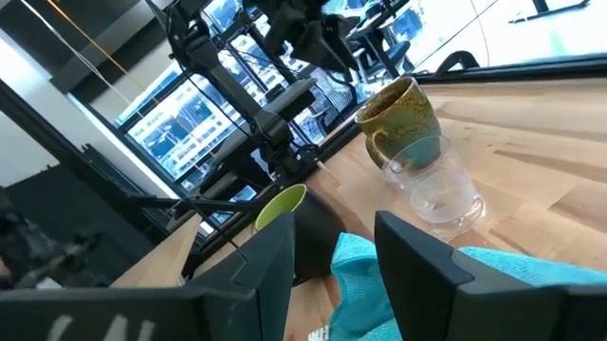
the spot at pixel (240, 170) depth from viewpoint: 44.4 inches
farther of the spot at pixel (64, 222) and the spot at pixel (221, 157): the spot at pixel (64, 222)
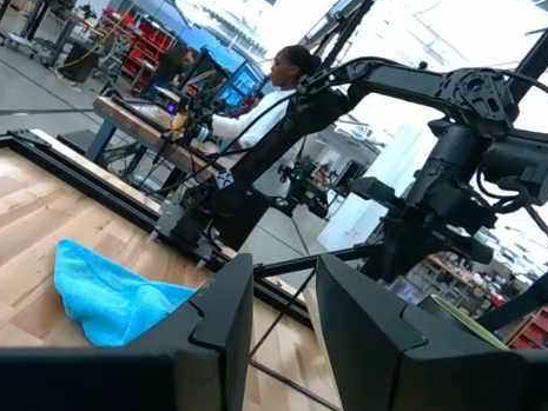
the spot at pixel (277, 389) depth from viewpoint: 21.8 inches
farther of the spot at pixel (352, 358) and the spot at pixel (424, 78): the spot at pixel (424, 78)
